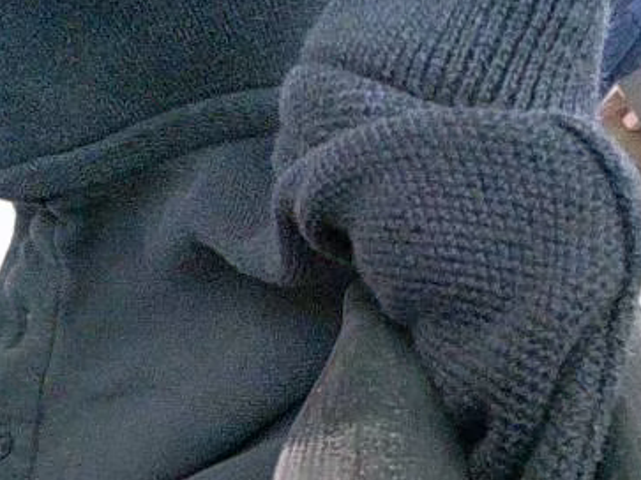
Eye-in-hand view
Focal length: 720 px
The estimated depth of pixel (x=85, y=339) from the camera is 16 centimetres.
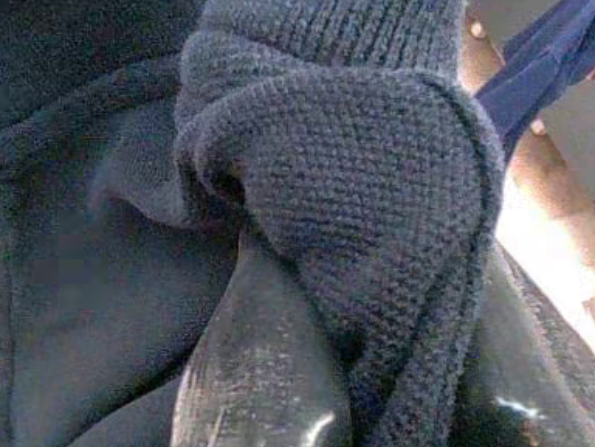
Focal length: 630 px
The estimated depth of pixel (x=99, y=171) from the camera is 13 centimetres.
